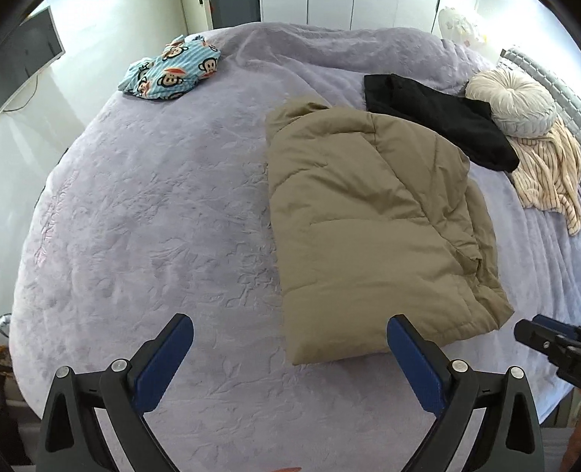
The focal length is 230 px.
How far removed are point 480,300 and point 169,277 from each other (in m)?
0.410

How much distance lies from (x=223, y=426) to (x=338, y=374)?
15.5cm

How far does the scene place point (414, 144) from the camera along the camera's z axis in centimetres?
23.7

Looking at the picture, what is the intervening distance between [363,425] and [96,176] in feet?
2.210

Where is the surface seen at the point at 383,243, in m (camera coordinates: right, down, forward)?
(0.091, 0.007, 0.218)

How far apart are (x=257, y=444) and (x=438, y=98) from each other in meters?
0.852

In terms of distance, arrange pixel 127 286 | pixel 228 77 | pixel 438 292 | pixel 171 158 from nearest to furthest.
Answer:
pixel 438 292 → pixel 127 286 → pixel 171 158 → pixel 228 77

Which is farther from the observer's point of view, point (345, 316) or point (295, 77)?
point (295, 77)

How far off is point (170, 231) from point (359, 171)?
11.36 inches

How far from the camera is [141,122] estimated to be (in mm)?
472

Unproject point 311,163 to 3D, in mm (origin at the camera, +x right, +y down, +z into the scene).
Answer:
(24, -84, 264)

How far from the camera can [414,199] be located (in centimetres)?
22.9

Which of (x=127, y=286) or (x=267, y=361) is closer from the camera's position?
(x=267, y=361)

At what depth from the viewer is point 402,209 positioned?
0.754 feet

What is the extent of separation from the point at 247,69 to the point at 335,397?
2.666ft

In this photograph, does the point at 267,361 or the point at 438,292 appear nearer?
the point at 438,292

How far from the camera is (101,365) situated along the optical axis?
0.230 metres

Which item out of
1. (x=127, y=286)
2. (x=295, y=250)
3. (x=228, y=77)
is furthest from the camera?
(x=228, y=77)

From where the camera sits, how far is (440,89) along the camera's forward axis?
0.566 meters

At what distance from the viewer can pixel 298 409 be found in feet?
0.712

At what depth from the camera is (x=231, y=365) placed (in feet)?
0.799

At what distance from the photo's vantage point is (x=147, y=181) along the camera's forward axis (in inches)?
15.30

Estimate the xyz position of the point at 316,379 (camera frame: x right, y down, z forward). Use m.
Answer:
(0.031, 0.166, 0.235)
